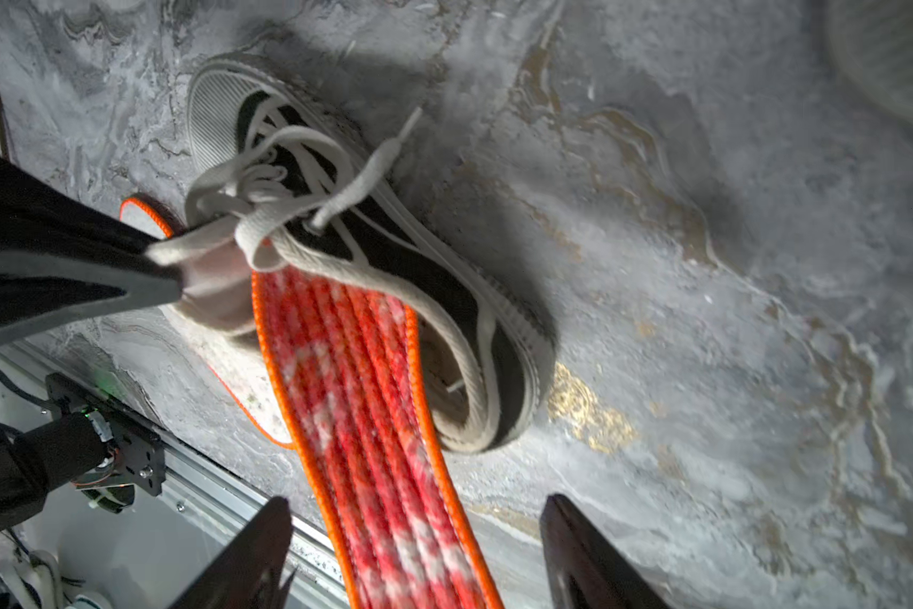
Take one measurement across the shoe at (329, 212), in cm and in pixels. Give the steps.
Real size ~ 24.9 cm
Edges: (188, 121), (553, 358)
Size in the image = sqrt((553 - 188)**2 + (358 - 121)**2) = 435 px
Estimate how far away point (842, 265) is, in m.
0.143
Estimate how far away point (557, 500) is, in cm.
8.8
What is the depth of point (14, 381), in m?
0.487
